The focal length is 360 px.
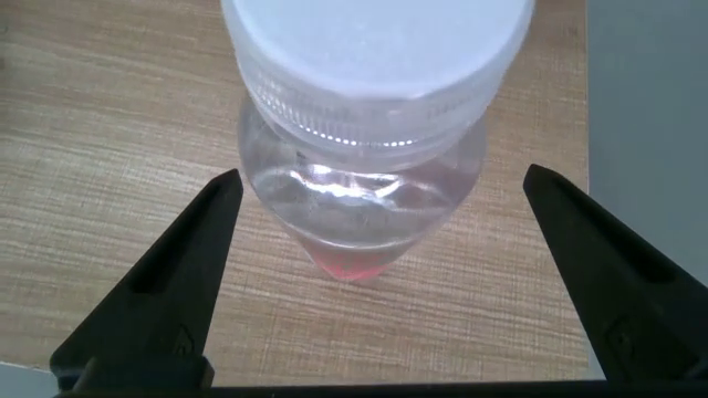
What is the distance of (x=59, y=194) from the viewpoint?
9.08 inches

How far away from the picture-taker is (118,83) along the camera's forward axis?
0.257 m

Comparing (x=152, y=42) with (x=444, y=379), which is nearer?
(x=444, y=379)

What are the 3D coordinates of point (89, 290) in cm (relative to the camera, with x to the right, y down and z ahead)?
(-15.6, 5.5, 21.2)

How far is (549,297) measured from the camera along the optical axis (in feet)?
0.698

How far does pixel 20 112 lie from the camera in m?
0.249

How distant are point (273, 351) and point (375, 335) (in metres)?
0.059

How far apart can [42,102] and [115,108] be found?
0.173 feet

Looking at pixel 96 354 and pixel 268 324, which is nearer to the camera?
pixel 96 354

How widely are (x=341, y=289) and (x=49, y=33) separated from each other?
29.1cm

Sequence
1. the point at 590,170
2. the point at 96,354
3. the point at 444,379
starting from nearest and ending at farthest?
the point at 96,354
the point at 444,379
the point at 590,170

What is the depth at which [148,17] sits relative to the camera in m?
0.276

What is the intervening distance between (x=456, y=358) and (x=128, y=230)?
0.695ft

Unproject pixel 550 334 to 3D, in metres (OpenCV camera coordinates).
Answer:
(0.115, 0.079, 0.207)

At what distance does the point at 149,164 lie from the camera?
9.36 inches

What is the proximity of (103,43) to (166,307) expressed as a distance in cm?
28.2

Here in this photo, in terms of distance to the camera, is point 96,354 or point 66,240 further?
point 66,240

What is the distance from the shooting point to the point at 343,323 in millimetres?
209

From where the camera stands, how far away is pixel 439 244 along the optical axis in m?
0.223

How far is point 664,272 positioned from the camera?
0.076 meters

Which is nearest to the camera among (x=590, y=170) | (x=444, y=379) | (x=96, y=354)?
(x=96, y=354)

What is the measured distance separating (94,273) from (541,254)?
0.894 ft

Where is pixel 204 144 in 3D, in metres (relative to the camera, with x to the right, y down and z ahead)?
(-0.100, -0.037, 0.242)
